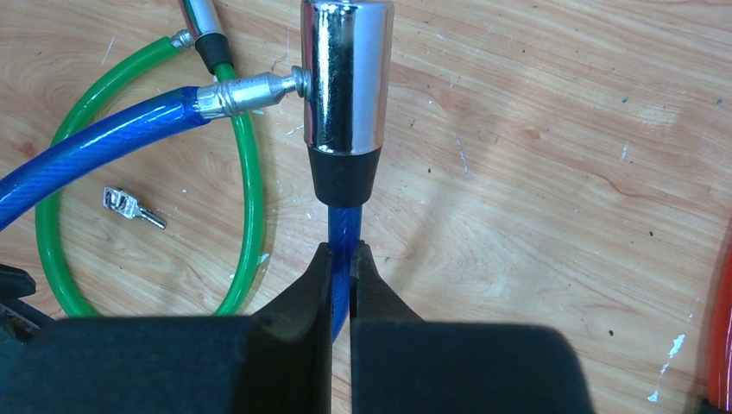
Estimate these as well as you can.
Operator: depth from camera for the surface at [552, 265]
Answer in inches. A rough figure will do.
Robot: 9 in
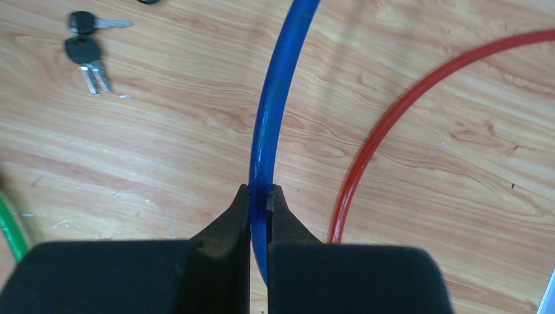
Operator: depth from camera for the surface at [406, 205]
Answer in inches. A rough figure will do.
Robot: 12 in
